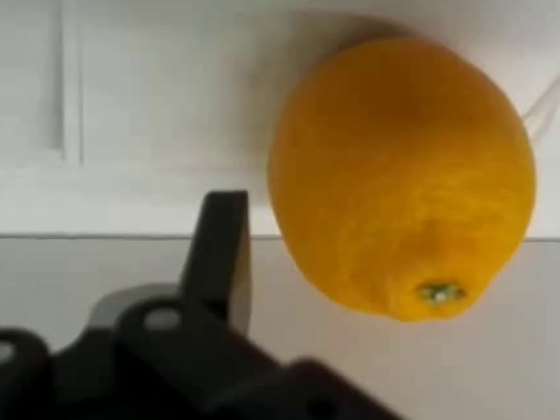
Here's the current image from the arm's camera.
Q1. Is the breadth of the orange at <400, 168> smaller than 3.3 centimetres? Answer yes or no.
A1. No.

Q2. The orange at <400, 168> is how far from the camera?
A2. About 0.190 metres.

